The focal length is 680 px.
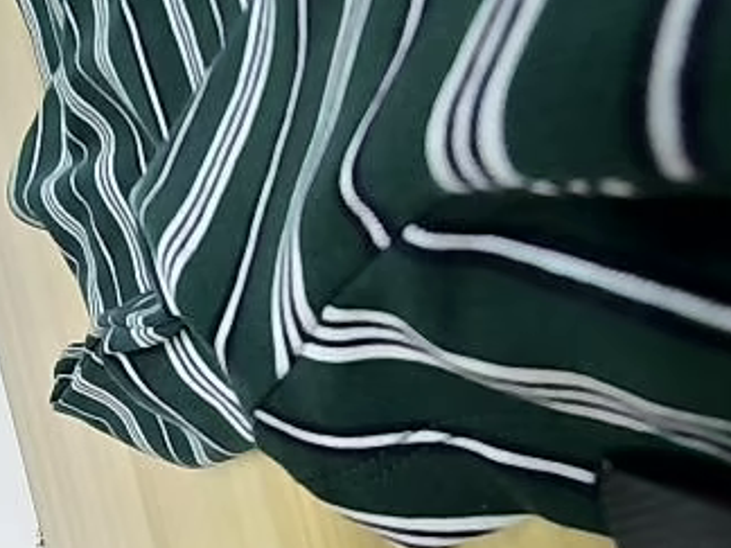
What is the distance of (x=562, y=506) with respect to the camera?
0.301ft

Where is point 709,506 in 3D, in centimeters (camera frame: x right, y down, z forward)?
(3.1, 2.2, 6.7)

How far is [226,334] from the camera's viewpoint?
0.167 metres

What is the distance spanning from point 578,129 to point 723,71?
14mm

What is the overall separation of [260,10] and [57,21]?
0.198 meters

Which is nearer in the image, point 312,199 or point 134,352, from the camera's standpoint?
point 312,199

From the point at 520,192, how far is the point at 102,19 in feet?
0.661

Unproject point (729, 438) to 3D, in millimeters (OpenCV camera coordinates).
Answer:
(35, 16, 71)

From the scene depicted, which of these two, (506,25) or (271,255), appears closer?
(506,25)

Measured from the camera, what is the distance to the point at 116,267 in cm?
26.3

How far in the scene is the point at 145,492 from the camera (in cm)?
29.7

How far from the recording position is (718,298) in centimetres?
8.1

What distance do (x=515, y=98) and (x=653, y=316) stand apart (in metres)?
0.029

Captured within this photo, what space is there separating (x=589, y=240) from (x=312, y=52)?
57mm

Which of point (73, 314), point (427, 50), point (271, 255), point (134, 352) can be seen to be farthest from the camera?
point (73, 314)

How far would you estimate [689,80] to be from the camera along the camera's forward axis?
0.077 meters

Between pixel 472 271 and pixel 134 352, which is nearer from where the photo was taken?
pixel 472 271

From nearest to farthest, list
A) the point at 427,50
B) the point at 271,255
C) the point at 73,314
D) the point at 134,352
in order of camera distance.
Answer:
1. the point at 427,50
2. the point at 271,255
3. the point at 134,352
4. the point at 73,314

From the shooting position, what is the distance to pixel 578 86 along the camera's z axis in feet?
0.274

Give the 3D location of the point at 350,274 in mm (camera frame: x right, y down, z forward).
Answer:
(-2, 0, 107)

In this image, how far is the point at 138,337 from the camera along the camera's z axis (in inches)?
9.28

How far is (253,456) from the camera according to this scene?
0.667ft

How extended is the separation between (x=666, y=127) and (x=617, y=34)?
1.1 centimetres
